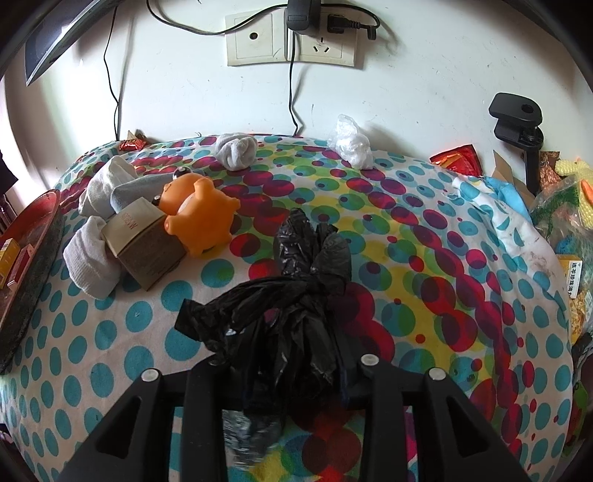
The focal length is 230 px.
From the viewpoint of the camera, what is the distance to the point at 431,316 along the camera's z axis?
12.8cm

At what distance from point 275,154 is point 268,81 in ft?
0.377

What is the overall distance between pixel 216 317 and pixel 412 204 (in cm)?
21.0

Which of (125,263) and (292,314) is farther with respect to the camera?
(125,263)

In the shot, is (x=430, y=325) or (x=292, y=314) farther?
(x=430, y=325)

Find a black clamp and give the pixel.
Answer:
(519,122)

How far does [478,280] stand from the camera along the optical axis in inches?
5.60

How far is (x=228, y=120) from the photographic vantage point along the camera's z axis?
0.980 ft

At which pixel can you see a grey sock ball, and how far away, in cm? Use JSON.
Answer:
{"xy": [237, 150], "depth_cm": 22.2}

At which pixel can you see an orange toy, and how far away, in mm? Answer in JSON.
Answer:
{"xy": [202, 215], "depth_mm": 134}

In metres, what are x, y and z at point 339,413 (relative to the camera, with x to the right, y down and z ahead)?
(0.024, 0.082, 0.095)

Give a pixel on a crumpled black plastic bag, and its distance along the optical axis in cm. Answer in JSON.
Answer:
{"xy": [293, 308], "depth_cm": 9.4}

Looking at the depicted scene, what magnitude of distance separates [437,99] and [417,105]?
0.033 m

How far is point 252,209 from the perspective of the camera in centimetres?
19.6

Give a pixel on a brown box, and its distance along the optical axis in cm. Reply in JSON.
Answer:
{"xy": [146, 245], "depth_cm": 12.6}

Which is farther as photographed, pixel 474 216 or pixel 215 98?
pixel 215 98

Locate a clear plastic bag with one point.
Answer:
(350,143)

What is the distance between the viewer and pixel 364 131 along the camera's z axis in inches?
10.85

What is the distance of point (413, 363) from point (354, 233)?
0.108 meters

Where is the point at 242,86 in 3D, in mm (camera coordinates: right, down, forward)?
(-71, -242, 252)

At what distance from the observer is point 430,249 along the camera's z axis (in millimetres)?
165

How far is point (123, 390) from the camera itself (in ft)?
0.307

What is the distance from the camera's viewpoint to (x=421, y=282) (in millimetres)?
145
